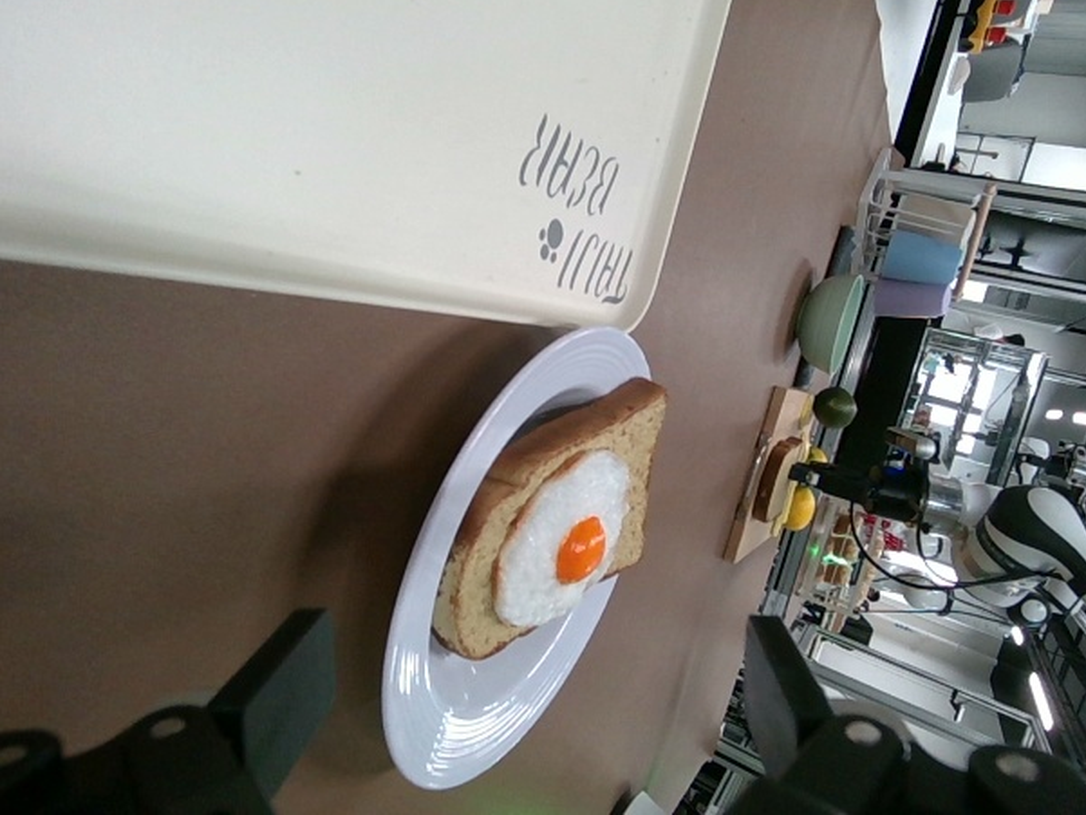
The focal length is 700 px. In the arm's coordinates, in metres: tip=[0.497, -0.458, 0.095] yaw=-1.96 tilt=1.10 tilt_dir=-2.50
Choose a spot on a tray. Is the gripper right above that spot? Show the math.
Tray: pixel (420, 129)
Spot straight below the gripper: (250, 509)
Error right in the image ~ 0.091 m
Error up in the image ~ 0.092 m
Image right, in the arm's axes = (cos(yaw), sin(yaw)) = (cos(-1.96), sin(-1.96)) = (-0.379, -0.925)
Image up, in the arm's axes = (-sin(yaw), cos(yaw)) = (0.925, -0.379)
Move = error right * image right + error up * image up = 0.091 * (-0.379, -0.925) + 0.092 * (0.925, -0.379) = (0.051, -0.119) m
Target = tip + move = (0.497, -0.458) + (0.051, -0.119) = (0.548, -0.577) m
Length of the move = sqrt(0.051**2 + (-0.119)**2) = 0.129 m
Lined up (within 0.02 m)? 0.129 >= 0.02, so no
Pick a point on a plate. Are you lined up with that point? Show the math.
Plate: pixel (456, 711)
Spot straight below the gripper: (250, 509)
Error right in the image ~ 0.044 m
Error up in the image ~ -0.144 m
Image right, in the arm's axes = (cos(yaw), sin(yaw)) = (cos(-1.96), sin(-1.96)) = (-0.379, -0.925)
Image up, in the arm's axes = (-sin(yaw), cos(yaw)) = (0.925, -0.379)
Move = error right * image right + error up * image up = 0.044 * (-0.379, -0.925) + (-0.144) * (0.925, -0.379) = (-0.150, 0.014) m
Target = tip + move = (0.497, -0.458) + (-0.150, 0.014) = (0.347, -0.444) m
Length of the move = sqrt((-0.150)**2 + 0.014**2) = 0.151 m
Lined up (within 0.02 m)? 0.151 >= 0.02, so no
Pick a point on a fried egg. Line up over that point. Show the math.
Fried egg: pixel (561, 544)
Spot straight below the gripper: (250, 509)
Error right in the image ~ 0.106 m
Error up in the image ~ -0.088 m
Image right, in the arm's axes = (cos(yaw), sin(yaw)) = (cos(-1.96), sin(-1.96)) = (-0.379, -0.925)
Image up, in the arm's axes = (-sin(yaw), cos(yaw)) = (0.925, -0.379)
Move = error right * image right + error up * image up = 0.106 * (-0.379, -0.925) + (-0.088) * (0.925, -0.379) = (-0.122, -0.065) m
Target = tip + move = (0.497, -0.458) + (-0.122, -0.065) = (0.375, -0.523) m
Length of the move = sqrt((-0.122)**2 + (-0.065)**2) = 0.138 m
Already lined up (within 0.02 m)? 0.138 >= 0.02, so no
